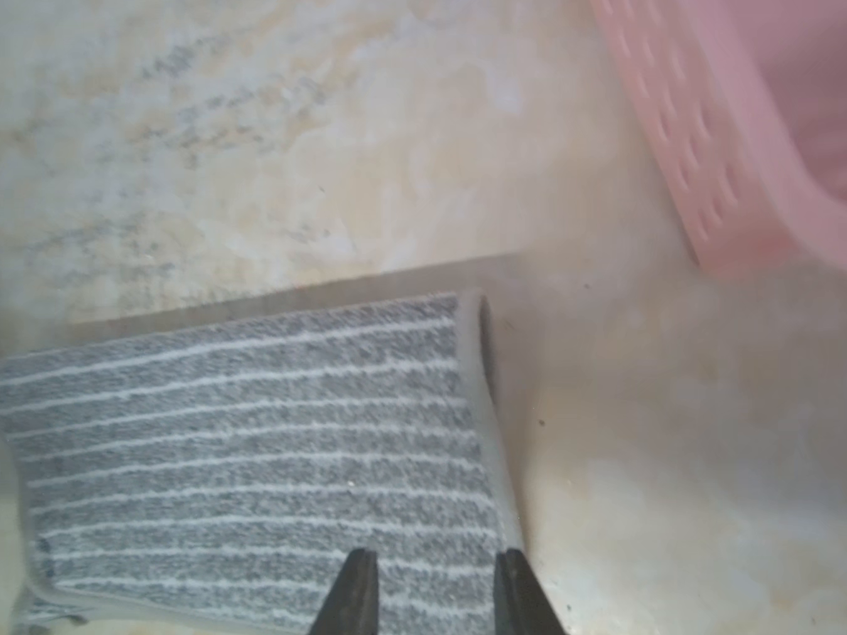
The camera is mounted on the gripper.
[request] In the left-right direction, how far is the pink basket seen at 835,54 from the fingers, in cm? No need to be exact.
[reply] 11 right
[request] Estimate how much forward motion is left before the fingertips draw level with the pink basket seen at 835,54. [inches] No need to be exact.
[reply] 3
